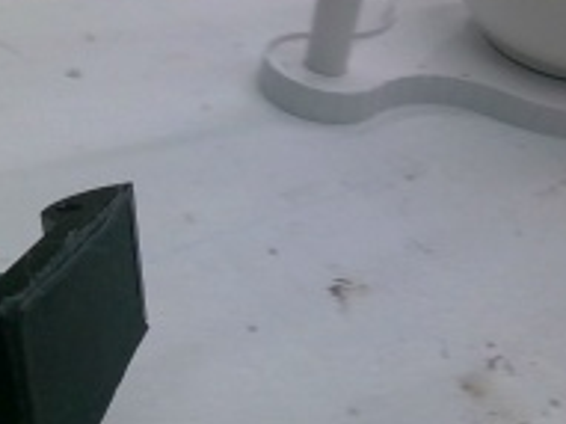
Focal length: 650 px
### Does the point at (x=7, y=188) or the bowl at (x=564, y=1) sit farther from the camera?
bowl at (x=564, y=1)

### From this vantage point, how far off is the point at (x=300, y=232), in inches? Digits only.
9.0

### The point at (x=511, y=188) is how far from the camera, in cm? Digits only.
27.0

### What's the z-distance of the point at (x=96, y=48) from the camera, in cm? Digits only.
30.3

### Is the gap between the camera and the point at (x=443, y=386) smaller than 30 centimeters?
yes

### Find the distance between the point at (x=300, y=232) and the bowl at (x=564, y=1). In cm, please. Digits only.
16.8

